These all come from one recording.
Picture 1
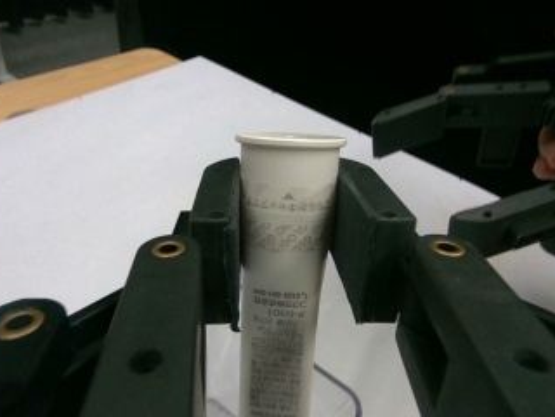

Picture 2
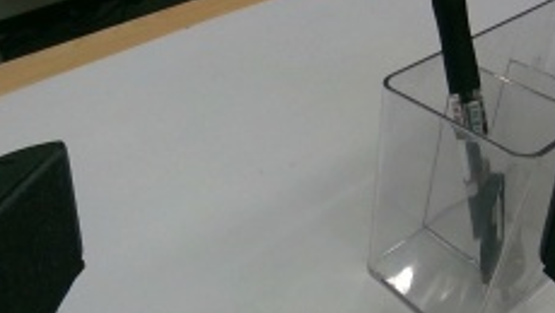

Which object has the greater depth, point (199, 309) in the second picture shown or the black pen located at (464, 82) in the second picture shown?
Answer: point (199, 309) in the second picture shown
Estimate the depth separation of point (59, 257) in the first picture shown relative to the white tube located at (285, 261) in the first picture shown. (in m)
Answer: 0.153
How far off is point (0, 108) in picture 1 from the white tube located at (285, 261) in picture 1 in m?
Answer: 0.423
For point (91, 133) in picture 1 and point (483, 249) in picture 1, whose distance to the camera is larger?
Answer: point (91, 133) in picture 1
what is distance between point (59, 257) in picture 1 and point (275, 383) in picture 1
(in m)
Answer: 0.203
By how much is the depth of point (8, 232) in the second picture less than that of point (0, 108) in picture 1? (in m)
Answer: 0.307
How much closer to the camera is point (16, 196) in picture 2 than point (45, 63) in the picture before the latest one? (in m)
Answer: 1.604
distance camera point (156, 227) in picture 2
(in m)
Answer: 0.280
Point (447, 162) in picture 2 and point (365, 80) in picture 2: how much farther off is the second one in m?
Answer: 0.216
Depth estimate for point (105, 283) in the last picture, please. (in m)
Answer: 0.252
